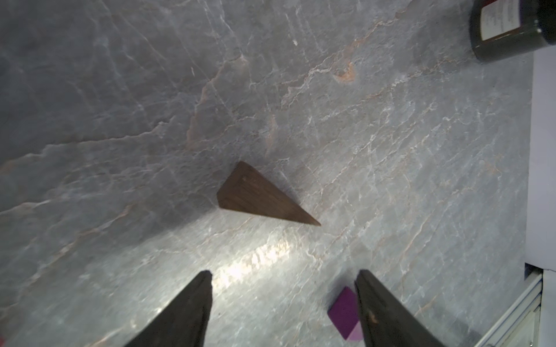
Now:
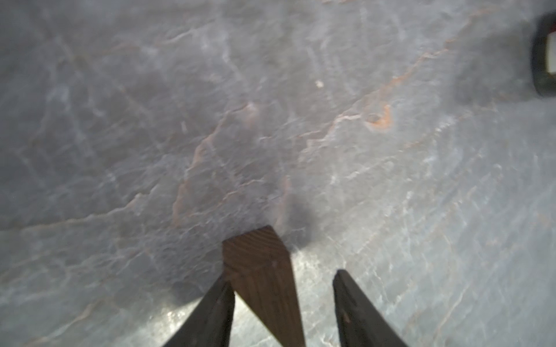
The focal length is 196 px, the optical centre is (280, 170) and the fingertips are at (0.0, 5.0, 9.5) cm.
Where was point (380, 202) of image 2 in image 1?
[348, 142]
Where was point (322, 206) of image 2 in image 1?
[302, 142]
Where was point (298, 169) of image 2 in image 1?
[282, 110]
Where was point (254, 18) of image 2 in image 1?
out of view
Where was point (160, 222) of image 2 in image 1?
[177, 145]
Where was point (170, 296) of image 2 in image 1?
[187, 205]
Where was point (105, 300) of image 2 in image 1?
[139, 203]
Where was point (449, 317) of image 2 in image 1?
[412, 245]
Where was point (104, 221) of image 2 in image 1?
[136, 141]
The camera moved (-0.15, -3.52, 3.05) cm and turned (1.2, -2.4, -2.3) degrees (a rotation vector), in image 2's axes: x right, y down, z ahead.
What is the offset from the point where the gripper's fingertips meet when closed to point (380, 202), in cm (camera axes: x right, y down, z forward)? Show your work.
Same point in image 1: (348, 142)
Lens distortion: small
Corrected for the turn = (348, 142) rotated by (-1.2, 2.4, 2.3) degrees = (358, 149)
Shift in y = 149 - 202 = -53 px
Pixels from centre = 149 - 170 = -21 px
Depth = (focal length × move down - pixels from centre × move ahead) / shift = (196 × (-3.52) - (-21) × 3.05) / (-53) = (-689.92 - (-64.05)) / (-53) = -625.87 / (-53) = 11.8 cm
Right of the camera = (x - centre x) × depth / focal length = (380 - 280) × 11.8 / 196 = 6.0 cm
Down from the camera = (y - centre y) × depth / focal length = (202 - 170) × 11.8 / 196 = 1.9 cm
Offset = (right, down, depth) - fingertips = (6.0, 1.9, 11.8) - (0.0, 5.0, 9.5) = (6.0, -3.1, 2.3) cm
Between the fingers? no
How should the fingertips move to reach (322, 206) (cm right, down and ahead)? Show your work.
Same point in image 1: (302, 142)
Lens distortion: small
Corrected for the turn = (302, 142) rotated by (-1.2, 2.4, 2.3) degrees = (311, 147)
Shift in y = 147 - 206 = -59 px
Pixels from centre = 147 - 170 = -23 px
Depth = (focal length × move down - pixels from centre × move ahead) / shift = (196 × (-3.52) - (-23) × 3.05) / (-59) = (-689.92 - (-70.15)) / (-59) = -619.77 / (-59) = 10.5 cm
Right of the camera = (x - centre x) × depth / focal length = (322 - 280) × 10.5 / 196 = 2.2 cm
Down from the camera = (y - centre y) × depth / focal length = (206 - 170) × 10.5 / 196 = 1.9 cm
Offset = (right, down, depth) - fingertips = (2.2, 1.9, 10.5) - (0.0, 5.0, 9.5) = (2.2, -3.1, 1.0) cm
Between the fingers? no
